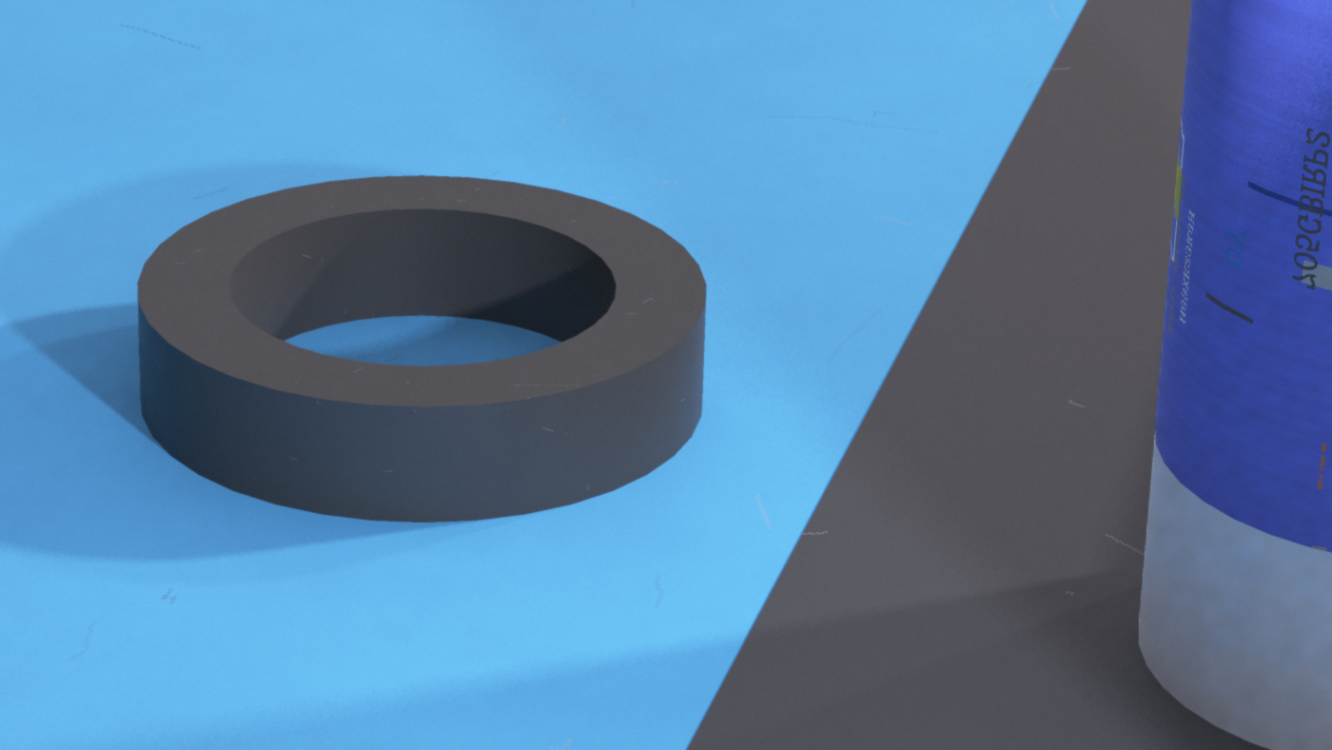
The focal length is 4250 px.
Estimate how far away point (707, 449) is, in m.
0.83
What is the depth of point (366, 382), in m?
0.79
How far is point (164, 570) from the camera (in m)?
0.77
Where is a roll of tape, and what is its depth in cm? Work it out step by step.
Position in the image: (421, 417)
Edge pixels: (139, 348), (703, 348)
Size in pixels = 703 - 139 = 564 px
True size ≈ 10.9 cm
Depth = focal length × true size / size in pixels = 4250 × 10.9 / 564 = 82.1 cm
